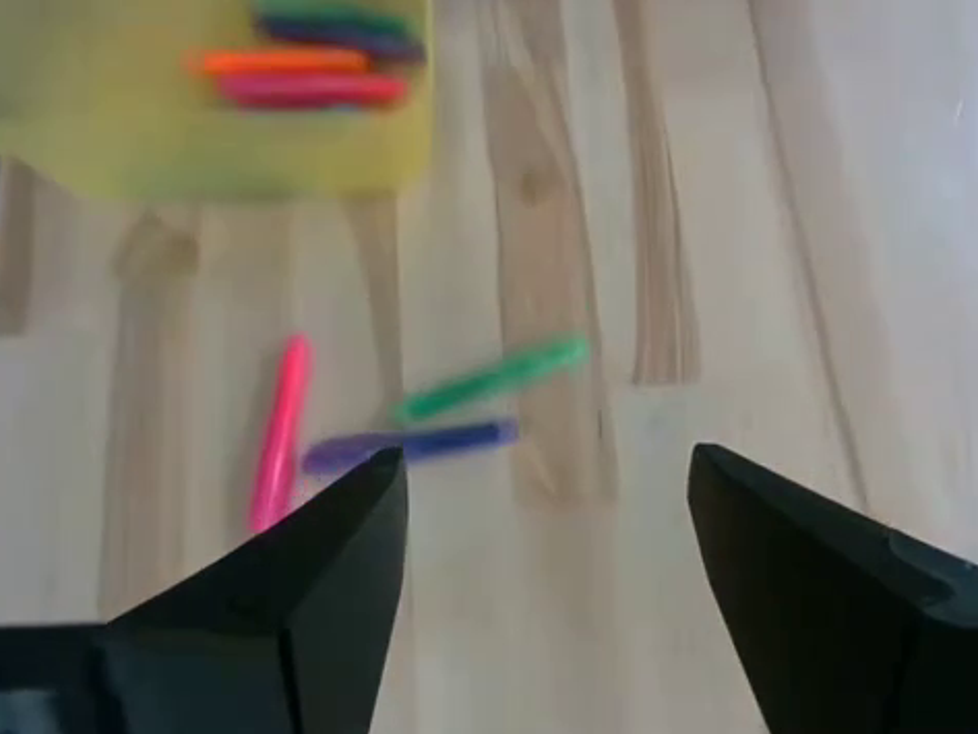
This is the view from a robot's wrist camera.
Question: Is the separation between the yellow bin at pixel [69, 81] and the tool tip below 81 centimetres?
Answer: Yes

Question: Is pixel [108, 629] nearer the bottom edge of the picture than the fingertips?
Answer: Yes

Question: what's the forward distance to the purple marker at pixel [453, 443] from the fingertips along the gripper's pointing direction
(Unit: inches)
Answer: 6.2 inches

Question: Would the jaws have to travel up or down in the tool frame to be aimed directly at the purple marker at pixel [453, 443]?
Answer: Down

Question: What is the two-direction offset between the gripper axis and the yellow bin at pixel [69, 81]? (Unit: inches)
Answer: 8.3 inches to the left / 2.8 inches up

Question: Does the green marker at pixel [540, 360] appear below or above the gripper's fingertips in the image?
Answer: Above

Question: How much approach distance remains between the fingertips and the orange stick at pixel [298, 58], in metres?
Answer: 0.257 metres

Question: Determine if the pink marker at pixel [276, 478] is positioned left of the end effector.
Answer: Yes

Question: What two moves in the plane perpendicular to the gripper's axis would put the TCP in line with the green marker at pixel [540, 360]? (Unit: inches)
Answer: 0.3 inches to the right / 1.7 inches down

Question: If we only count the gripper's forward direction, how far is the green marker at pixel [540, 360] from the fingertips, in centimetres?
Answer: 17.8 centimetres

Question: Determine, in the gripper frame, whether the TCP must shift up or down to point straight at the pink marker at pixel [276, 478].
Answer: Down

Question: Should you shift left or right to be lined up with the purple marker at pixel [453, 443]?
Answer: Left

